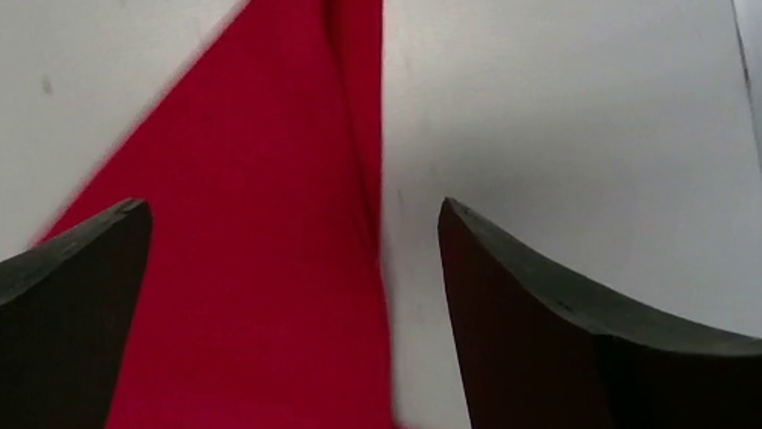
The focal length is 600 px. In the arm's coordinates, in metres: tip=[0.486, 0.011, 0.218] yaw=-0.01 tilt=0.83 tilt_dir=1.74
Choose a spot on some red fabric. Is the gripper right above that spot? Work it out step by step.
Red fabric: at (252, 396)
Going straight down, the gripper lands at: (373, 152)
Offset right in the image ~ -0.072 m
Offset up in the image ~ -0.154 m
Image right, in the arm's axes = (cos(yaw), sin(yaw)) = (cos(-0.01), sin(-0.01)) = (1.000, -0.010)
Image up, in the arm's axes = (-sin(yaw), cos(yaw)) = (0.010, 1.000)
Move = offset right * image right + offset up * image up = -0.072 * (1.000, -0.010) + (-0.154) * (0.010, 1.000) = (-0.074, -0.153) m
New position = tip + move = (0.486, 0.011) + (-0.074, -0.153) = (0.412, -0.142) m
Length of the move = sqrt((-0.074)**2 + (-0.153)**2) = 0.170 m
Lined up (within 0.02 m)? 0.170 >= 0.02, so no
